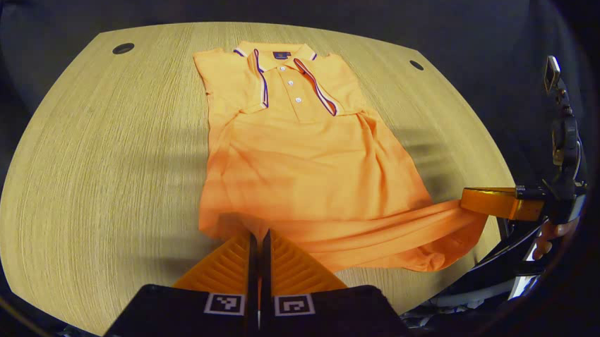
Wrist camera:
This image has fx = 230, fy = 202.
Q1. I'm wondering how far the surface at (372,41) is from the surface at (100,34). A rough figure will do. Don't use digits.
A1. Eighty-five centimetres

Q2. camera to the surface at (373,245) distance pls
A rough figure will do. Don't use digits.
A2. Twenty-four centimetres

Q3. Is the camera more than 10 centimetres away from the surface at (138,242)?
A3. Yes

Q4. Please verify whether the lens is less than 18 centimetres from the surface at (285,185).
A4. No

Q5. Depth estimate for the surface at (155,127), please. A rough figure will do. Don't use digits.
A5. Twenty-six centimetres

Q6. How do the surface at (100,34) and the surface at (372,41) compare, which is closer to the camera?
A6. The surface at (100,34)

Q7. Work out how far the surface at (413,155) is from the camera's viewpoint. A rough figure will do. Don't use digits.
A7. Thirty-six centimetres

